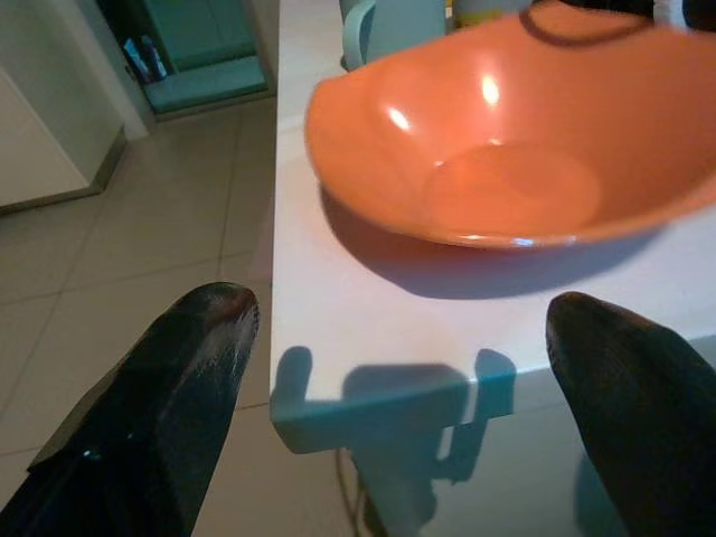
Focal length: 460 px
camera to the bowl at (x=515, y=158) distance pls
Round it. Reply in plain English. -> The range from the camera to the bowl at (x=515, y=158) is 26 cm.
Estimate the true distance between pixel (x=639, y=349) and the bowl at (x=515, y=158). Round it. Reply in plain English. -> In the real scene, pixel (x=639, y=349) and the bowl at (x=515, y=158) are separated by 21 cm, point to point.
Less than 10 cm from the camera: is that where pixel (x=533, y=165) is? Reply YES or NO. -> NO
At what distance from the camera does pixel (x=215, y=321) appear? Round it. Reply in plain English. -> Pixel (x=215, y=321) is at a depth of 8 cm.
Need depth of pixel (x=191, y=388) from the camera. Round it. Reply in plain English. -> The camera is separated from pixel (x=191, y=388) by 7 cm.
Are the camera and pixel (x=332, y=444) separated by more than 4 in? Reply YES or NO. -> YES
